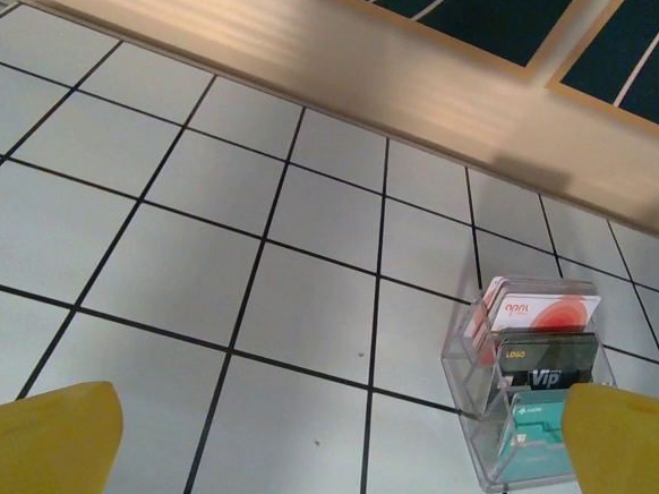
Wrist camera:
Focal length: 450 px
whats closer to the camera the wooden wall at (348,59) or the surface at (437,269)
The surface at (437,269) is closest.
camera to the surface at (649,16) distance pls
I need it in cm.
42.1 cm, roughly.
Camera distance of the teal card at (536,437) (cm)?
It's 28.8 cm away.
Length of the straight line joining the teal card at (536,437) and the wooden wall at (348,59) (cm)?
approx 40.0 cm
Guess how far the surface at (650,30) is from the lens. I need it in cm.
Maybe 42.9 cm.
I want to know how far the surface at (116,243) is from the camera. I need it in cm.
Maybe 31.8 cm.
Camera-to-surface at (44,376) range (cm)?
The surface at (44,376) sits about 25.1 cm away.
